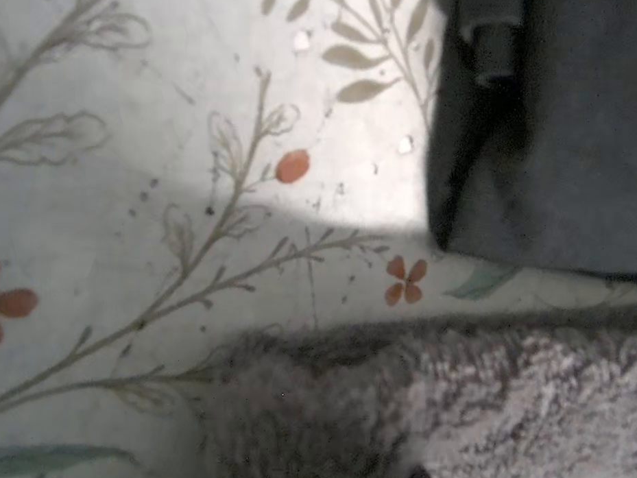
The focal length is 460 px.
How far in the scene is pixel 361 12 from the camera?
0.094 meters

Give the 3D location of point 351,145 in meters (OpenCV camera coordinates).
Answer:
(0.007, -0.019, 0.099)

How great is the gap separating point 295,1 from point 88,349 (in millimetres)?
72

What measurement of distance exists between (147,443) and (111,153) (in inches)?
2.09

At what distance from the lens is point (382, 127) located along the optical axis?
101 millimetres

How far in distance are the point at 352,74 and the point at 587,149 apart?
4.9 centimetres

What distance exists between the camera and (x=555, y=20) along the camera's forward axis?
0.085 m

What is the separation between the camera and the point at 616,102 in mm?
91

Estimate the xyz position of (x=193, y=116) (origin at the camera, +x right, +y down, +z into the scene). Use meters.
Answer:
(-0.023, -0.021, 0.084)

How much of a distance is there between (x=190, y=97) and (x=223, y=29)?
1.3cm

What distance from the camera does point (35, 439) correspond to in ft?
0.273

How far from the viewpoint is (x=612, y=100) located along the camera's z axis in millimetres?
91

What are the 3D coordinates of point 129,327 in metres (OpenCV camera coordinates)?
(-0.035, 0.015, 0.087)

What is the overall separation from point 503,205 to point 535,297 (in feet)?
0.148

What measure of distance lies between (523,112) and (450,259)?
0.039m

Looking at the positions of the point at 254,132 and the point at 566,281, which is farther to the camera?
the point at 566,281

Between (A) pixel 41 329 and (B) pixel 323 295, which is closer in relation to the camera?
(A) pixel 41 329

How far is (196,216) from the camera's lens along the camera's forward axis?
0.288ft

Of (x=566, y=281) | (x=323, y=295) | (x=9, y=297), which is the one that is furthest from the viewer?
(x=566, y=281)

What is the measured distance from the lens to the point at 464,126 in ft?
0.329

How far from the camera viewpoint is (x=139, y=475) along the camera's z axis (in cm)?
9.2

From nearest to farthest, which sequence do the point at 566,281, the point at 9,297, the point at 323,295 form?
the point at 9,297, the point at 323,295, the point at 566,281

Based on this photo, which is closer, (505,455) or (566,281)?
(505,455)
